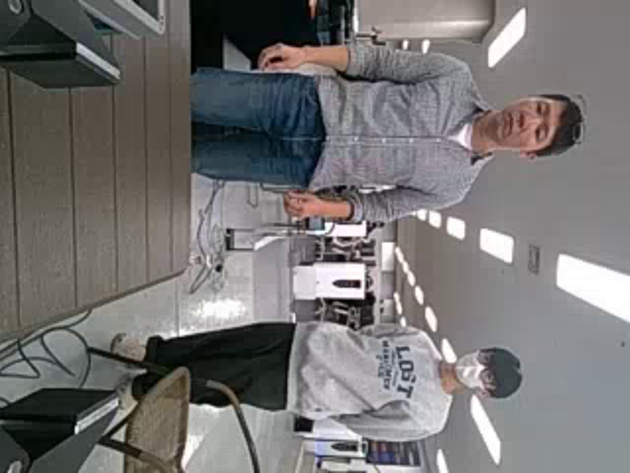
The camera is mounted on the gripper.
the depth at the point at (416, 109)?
1.32 m

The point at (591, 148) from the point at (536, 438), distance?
2.35 m

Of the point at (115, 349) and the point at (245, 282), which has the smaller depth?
the point at (115, 349)

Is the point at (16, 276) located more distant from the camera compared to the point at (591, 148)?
no

